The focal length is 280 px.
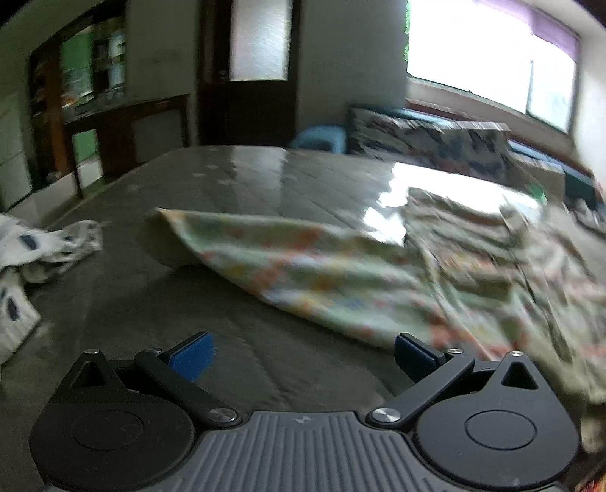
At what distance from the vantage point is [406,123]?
5.080 ft

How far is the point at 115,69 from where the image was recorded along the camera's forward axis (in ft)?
6.214

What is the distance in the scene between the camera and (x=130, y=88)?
1812mm

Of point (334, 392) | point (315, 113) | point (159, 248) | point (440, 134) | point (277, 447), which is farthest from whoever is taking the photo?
point (315, 113)

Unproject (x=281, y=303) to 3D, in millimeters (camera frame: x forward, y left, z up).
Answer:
(191, 14, -25)

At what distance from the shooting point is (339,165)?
0.478 metres

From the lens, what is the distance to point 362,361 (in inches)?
6.42

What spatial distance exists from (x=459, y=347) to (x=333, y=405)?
0.090m

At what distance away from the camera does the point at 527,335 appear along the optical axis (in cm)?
16.3

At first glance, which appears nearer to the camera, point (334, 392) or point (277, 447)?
point (277, 447)

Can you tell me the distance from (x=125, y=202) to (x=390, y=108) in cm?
194.0

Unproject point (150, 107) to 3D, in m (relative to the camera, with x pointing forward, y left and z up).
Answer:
(1.497, 1.037, 1.089)

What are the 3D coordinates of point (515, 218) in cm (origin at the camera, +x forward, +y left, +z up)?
(33.1, -32.0, 7.2)

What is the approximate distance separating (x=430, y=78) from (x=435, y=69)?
0.109 m

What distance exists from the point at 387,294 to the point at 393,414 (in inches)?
5.90

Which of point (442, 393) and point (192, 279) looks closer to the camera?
point (442, 393)

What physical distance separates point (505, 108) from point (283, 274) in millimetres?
2979

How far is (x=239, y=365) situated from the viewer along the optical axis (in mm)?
157

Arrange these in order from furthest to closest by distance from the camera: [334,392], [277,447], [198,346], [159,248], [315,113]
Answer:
[315,113] > [159,248] > [334,392] > [198,346] > [277,447]

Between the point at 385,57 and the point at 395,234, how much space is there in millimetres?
1939

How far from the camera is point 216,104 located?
2085 mm

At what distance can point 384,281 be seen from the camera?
21.6cm
